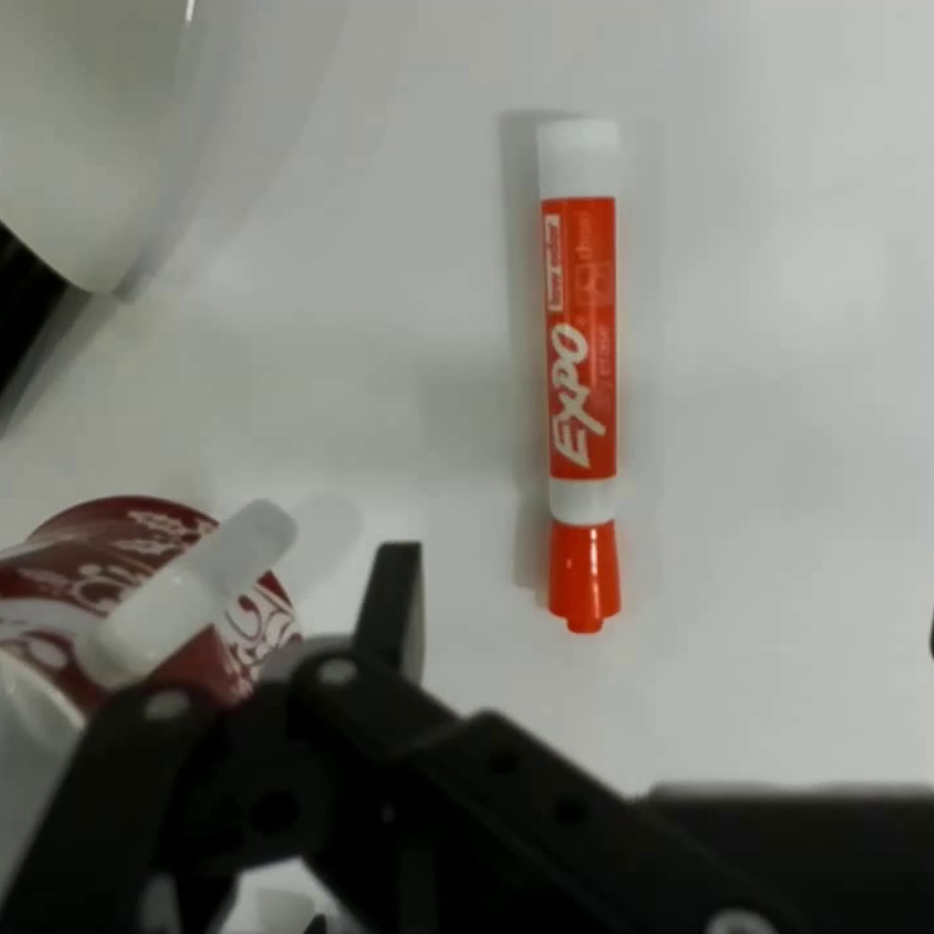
Query: how wide would u say the marker at pixel (579, 144) is
In inches, please.
Result: Roughly 0.6 in.
Query: What is the longest dimension of the marker at pixel (579, 144), in inches?
Result: 4.7 in, roughly.
Query: What's the distance from my viewpoint to the marker at pixel (579, 144), in inches?
Result: That's 8.5 in.
